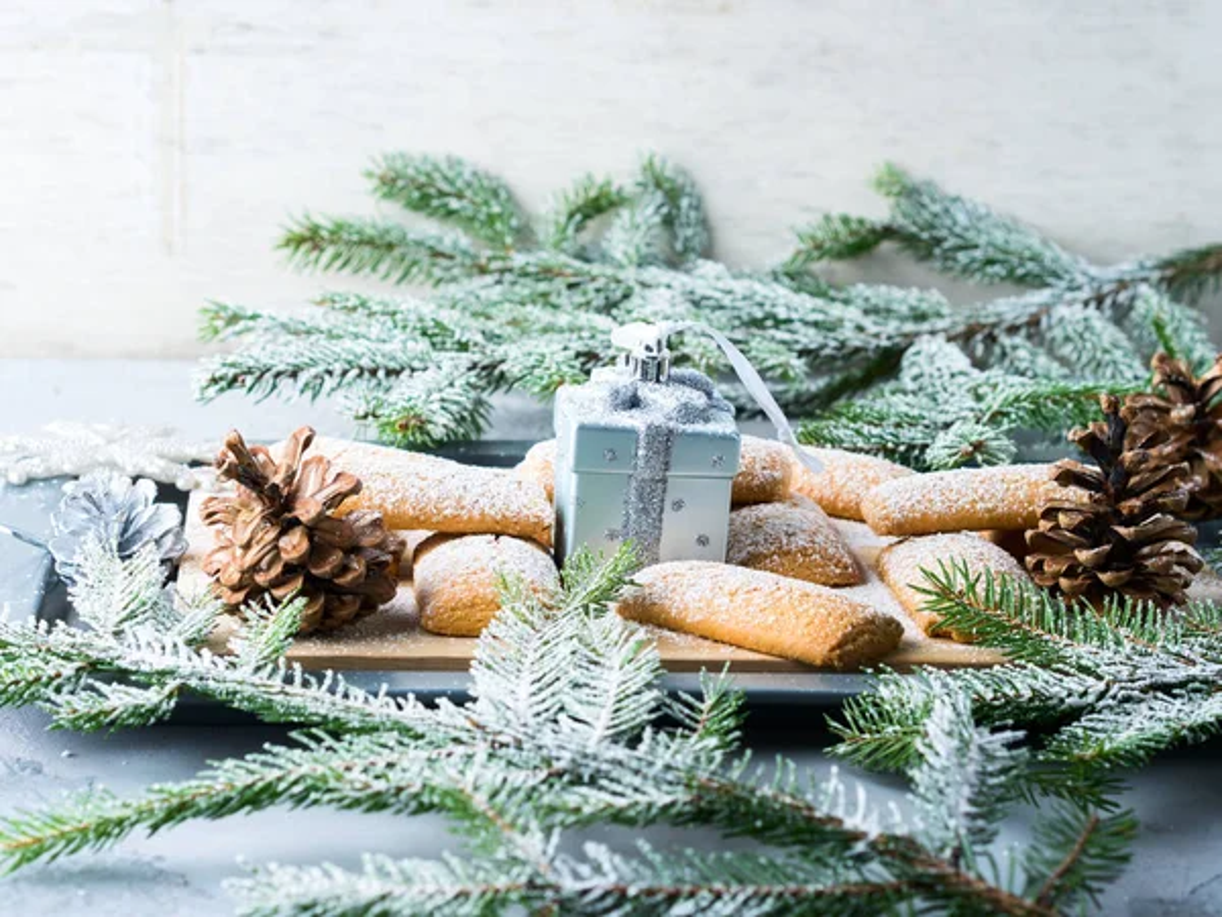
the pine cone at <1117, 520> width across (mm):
60
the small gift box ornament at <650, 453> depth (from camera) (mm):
707
